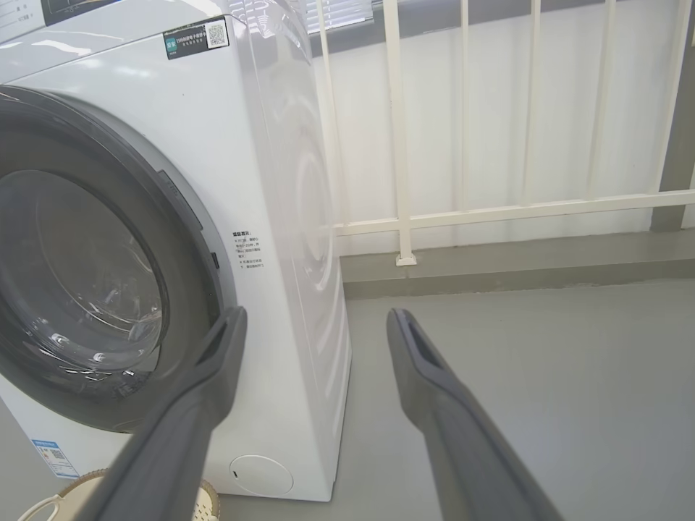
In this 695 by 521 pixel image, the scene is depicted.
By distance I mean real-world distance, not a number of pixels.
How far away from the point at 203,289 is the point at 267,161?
0.16 meters

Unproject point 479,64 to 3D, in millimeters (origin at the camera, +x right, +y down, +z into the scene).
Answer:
(422, -633, 1251)

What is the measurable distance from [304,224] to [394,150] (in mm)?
826

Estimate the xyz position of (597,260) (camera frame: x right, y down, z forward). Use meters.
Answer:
(0.798, 0.004, 1.228)

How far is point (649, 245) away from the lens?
1.30 m

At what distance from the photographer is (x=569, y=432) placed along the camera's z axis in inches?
27.25

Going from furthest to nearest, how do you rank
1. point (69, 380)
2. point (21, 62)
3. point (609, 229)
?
point (609, 229), point (69, 380), point (21, 62)

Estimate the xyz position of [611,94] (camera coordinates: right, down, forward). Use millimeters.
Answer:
(841, -531, 1255)

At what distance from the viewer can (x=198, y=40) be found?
334mm

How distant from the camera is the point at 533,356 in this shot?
916mm

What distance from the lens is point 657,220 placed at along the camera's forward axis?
1.41 meters

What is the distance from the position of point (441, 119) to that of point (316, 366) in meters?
1.08

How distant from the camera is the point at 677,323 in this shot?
0.98 metres

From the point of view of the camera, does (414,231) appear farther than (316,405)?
Yes

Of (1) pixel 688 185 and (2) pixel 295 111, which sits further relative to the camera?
(1) pixel 688 185

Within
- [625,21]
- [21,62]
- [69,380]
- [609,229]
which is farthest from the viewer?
[609,229]

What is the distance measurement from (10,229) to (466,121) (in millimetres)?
1270

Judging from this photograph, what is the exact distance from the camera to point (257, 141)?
37.6cm

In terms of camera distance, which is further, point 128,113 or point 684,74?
point 684,74

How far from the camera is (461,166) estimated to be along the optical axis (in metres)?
1.35

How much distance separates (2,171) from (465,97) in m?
1.25

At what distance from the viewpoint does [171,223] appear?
1.174 feet

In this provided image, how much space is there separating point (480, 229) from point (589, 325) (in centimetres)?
56.0
